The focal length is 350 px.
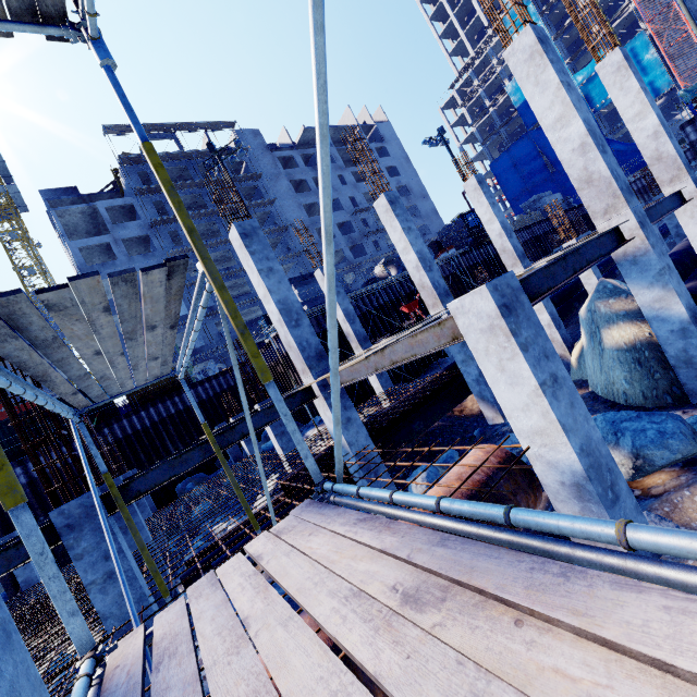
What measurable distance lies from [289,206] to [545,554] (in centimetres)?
5382

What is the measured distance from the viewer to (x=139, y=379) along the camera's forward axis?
5.30 meters

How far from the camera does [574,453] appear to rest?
12.4ft

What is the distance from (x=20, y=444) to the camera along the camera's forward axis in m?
19.5

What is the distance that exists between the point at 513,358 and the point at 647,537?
3.27m

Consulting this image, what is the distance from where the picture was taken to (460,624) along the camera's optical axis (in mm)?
981

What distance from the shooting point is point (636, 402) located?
8.32 m

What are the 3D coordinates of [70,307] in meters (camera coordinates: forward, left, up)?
(2.39, 1.91, 0.28)

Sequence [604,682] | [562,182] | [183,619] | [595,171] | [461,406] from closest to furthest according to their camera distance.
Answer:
[604,682]
[183,619]
[595,171]
[461,406]
[562,182]

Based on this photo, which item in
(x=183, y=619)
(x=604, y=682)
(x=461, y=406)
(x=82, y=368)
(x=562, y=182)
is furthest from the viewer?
(x=562, y=182)

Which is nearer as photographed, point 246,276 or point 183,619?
point 183,619

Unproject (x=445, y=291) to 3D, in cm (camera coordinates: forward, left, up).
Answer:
(1097, -307, 180)

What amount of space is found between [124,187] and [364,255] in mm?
32824

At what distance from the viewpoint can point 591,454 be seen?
3.91 metres

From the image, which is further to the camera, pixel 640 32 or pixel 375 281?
pixel 640 32

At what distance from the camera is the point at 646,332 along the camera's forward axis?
27.1ft

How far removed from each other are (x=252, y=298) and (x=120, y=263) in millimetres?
14045

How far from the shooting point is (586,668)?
0.74m

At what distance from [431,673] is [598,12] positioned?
14858 millimetres

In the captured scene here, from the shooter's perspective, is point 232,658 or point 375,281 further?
point 375,281

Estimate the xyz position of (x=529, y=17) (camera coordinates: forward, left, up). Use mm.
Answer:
(6953, -3618, 6595)

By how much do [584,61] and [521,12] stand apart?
66.0 m

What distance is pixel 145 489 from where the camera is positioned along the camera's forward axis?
622cm
